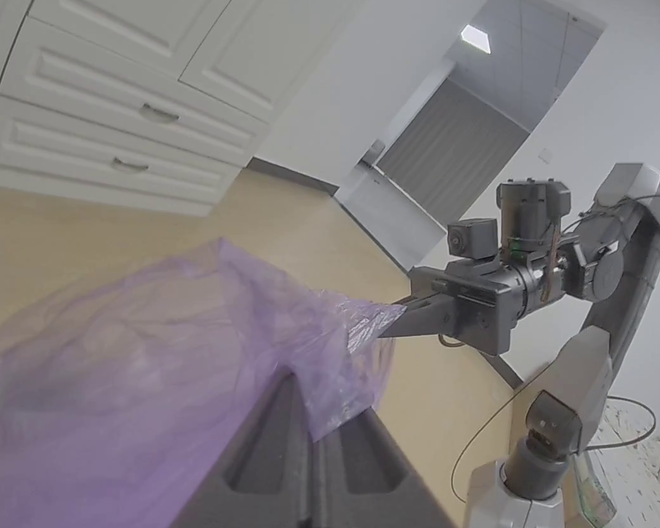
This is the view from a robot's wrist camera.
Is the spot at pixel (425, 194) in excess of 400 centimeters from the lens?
yes

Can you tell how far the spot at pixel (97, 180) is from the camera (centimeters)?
~78.0 centimeters

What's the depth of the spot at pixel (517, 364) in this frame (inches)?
~81.2 inches

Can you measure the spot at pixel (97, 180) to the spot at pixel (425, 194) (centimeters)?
~670.3 centimeters

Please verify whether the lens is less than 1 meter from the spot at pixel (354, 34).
no

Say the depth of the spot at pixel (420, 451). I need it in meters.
~1.027 meters

